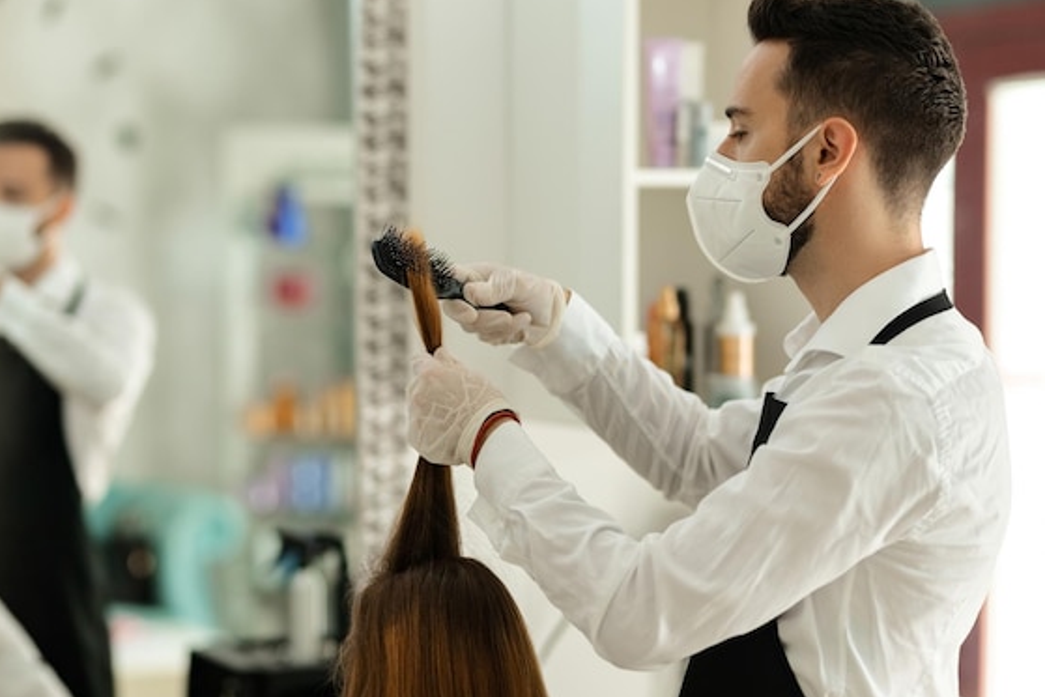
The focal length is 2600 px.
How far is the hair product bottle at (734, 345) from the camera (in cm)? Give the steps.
Opposite edges: (731, 285), (730, 400)
Physical size ≈ 15.9 cm
Apparent size = √((731 − 730)² + (400 − 285)²) = 115 px
Depth = focal length × physical size / apparent size = 2600 × 15.9 / 115 = 359.5 cm
